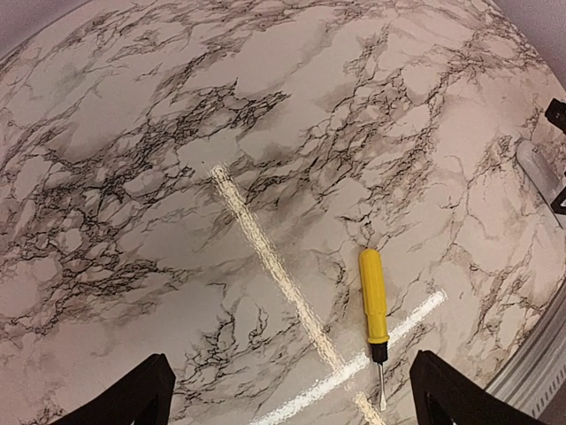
How far above or below the gripper's pointing line does the white strip at 317,391 sit in the in-hand camera?
Options: up by 14.5 cm | down by 14.5 cm
down by 14.5 cm
gripper has to go left to reach the white strip at 317,391?
Options: No | Yes
No
whats the distance gripper tips -> the yellow-handled screwdriver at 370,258
Options: 16.8 cm | 31.6 cm
16.8 cm
Would the hand remain short of the white strip at 317,391 following a 10 cm forward move along its axis?
Options: Yes | No
No
